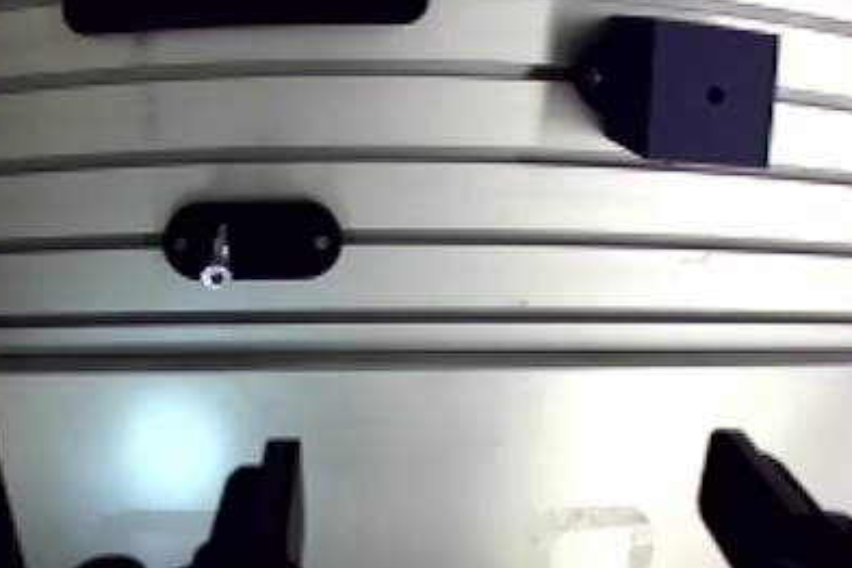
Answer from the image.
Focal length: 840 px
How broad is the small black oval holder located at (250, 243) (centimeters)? 4.6 cm.
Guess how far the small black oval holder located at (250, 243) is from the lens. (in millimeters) 466 mm.
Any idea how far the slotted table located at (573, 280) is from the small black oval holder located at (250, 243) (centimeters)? 19.8 cm.
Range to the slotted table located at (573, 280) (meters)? 0.502 m.
